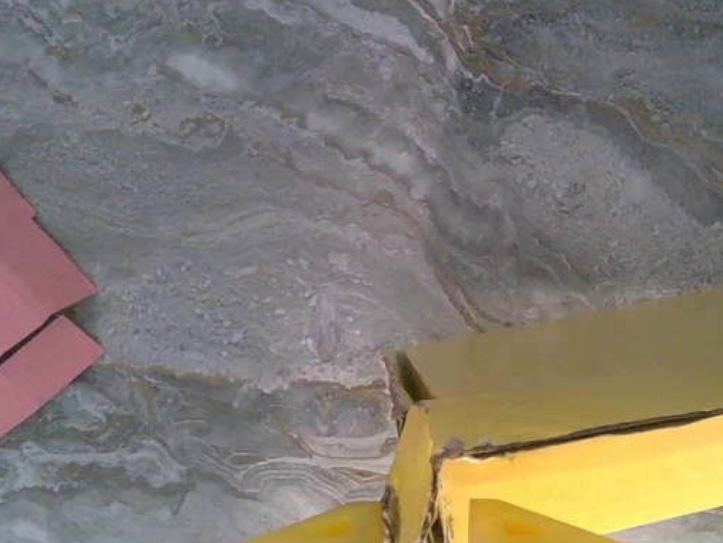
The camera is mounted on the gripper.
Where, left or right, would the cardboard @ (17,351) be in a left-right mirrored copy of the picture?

right

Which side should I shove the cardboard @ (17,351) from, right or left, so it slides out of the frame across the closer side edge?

right

